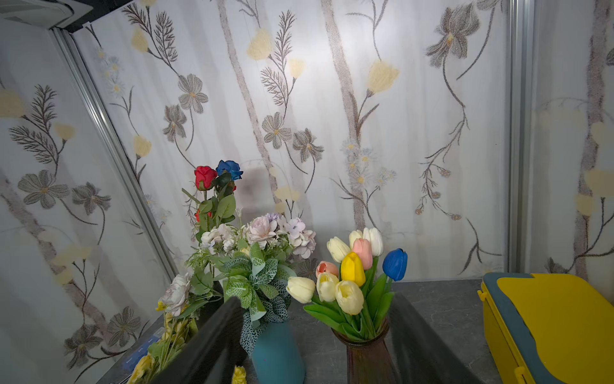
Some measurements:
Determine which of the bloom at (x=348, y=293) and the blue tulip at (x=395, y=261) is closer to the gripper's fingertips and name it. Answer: The bloom.
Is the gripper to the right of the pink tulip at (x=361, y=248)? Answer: No.
